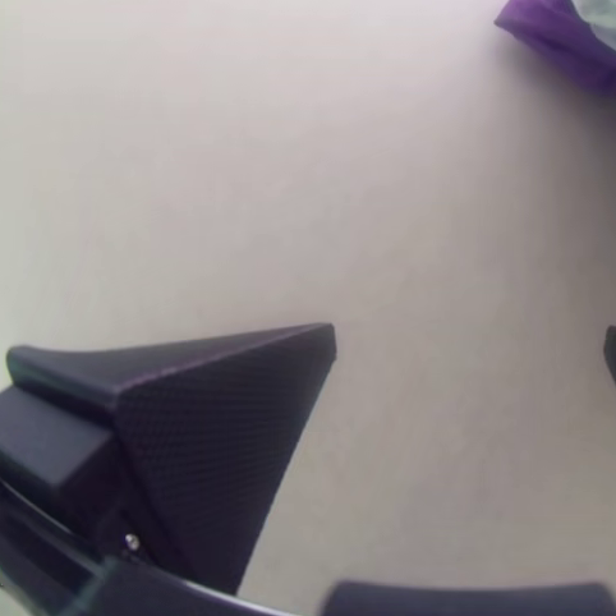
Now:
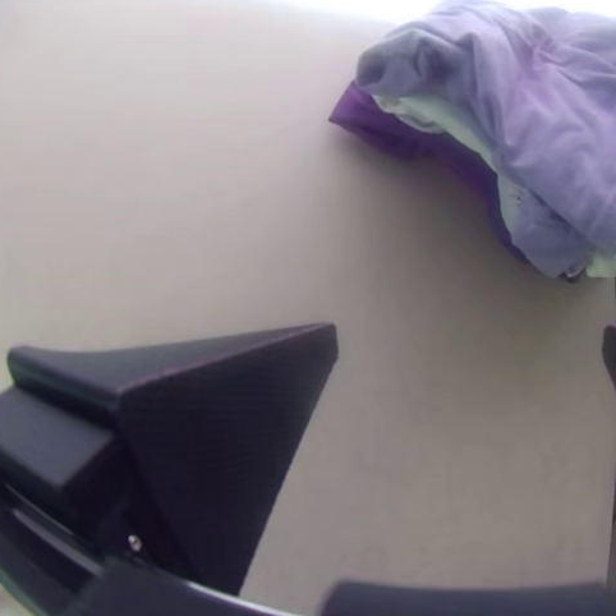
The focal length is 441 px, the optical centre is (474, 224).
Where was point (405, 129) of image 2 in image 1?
[604, 51]
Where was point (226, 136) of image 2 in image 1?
[345, 29]
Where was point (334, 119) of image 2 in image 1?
[502, 22]
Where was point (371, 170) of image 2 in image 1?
[547, 99]
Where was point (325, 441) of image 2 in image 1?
[442, 472]
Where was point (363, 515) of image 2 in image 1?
[473, 562]
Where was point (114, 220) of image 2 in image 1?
[172, 134]
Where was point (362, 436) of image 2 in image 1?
[494, 468]
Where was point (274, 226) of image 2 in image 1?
[406, 161]
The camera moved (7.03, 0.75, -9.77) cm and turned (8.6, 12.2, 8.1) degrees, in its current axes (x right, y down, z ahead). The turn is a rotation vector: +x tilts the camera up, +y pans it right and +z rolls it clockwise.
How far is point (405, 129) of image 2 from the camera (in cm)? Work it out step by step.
Same point in image 1: (604, 51)
Lens distortion: too large to triangulate
Estimated depth ≈ 36.5 cm
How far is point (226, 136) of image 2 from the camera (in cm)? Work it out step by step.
Same point in image 1: (345, 29)
Lens distortion: too large to triangulate
Estimated depth ≈ 34.3 cm
